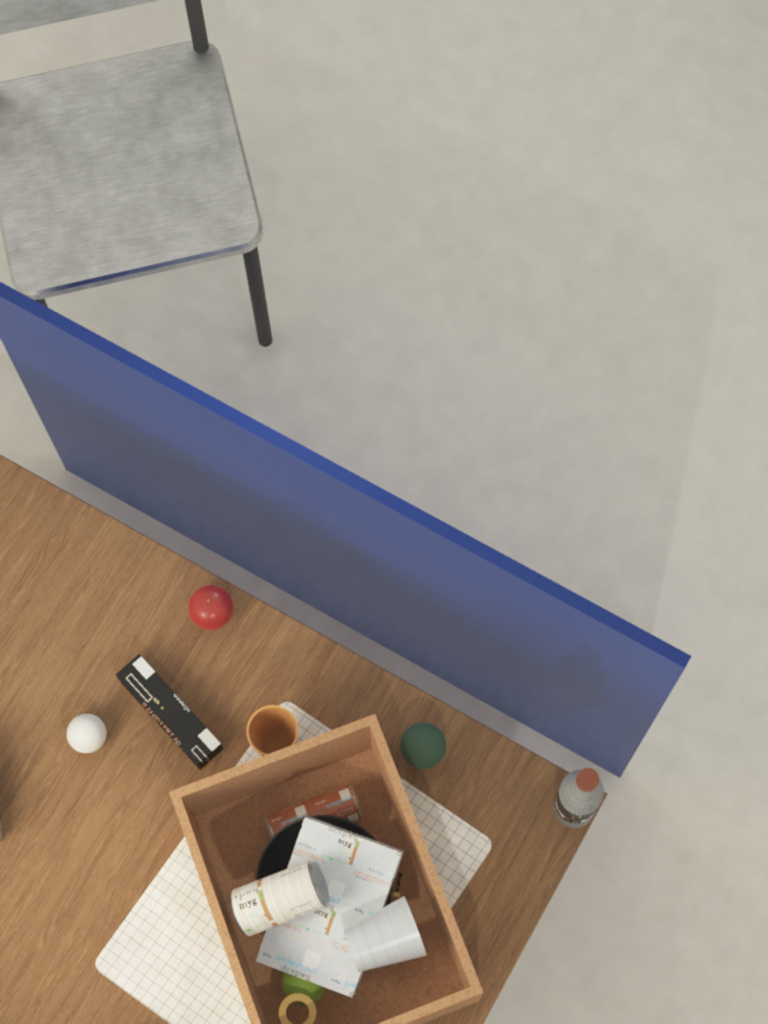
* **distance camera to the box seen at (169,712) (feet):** 9.3
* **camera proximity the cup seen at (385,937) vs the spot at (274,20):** cup seen at (385,937)
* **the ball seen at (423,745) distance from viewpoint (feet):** 9.2
